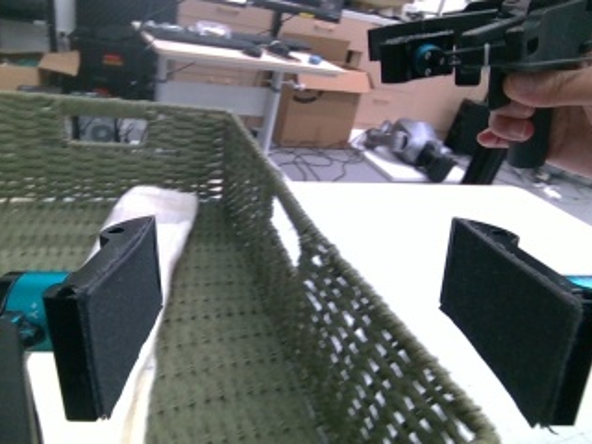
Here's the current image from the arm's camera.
### The spot at pixel (x=413, y=86) further away than the spot at pixel (x=110, y=71)? Reply YES or NO.
YES

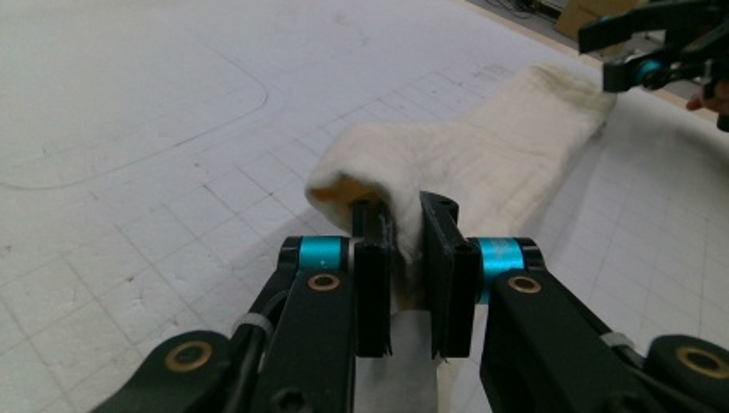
### The spot at pixel (x=659, y=116) further away than the spot at pixel (x=69, y=389)? Reply YES or NO.
YES

